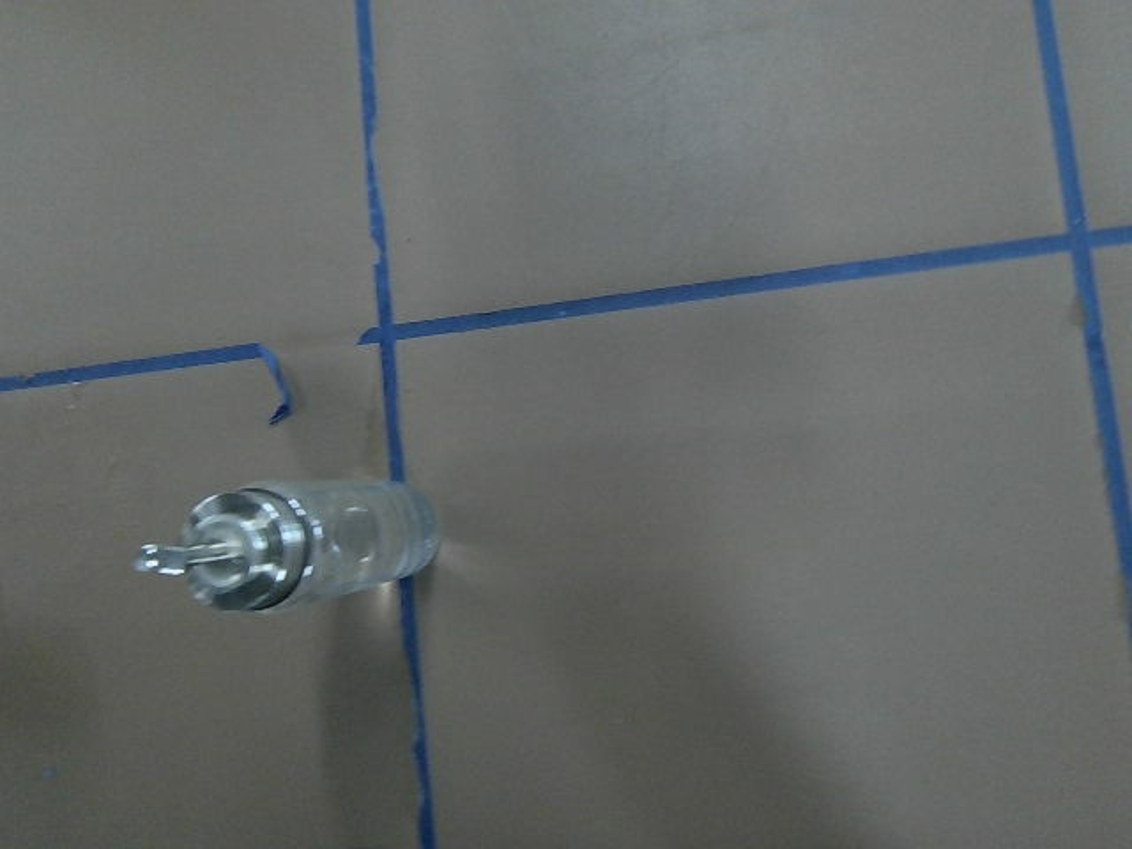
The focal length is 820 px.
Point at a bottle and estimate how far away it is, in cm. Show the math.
Location: (266, 547)
Edges: (270, 481), (299, 603)
Apparent size = √((299 - 270)² + (603 - 481)²) = 125 px
Actual size ≈ 5.6 cm
Depth = focal length × actual size / apparent size = 820 × 5.6 / 125 = 36.7 cm
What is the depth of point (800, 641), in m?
0.459
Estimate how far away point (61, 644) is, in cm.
54.1
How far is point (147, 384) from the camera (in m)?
0.542
